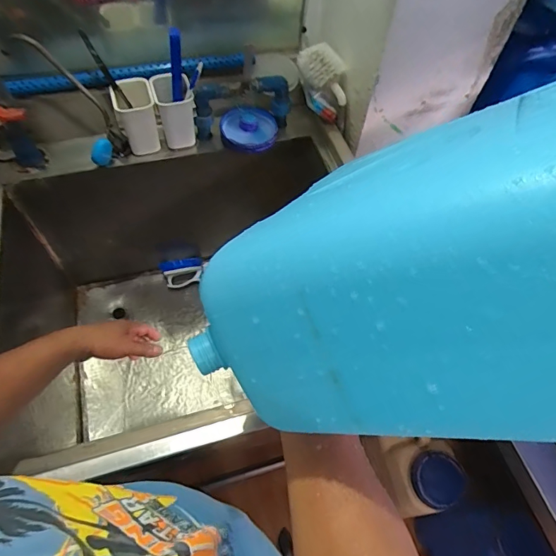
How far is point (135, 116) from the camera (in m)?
0.759
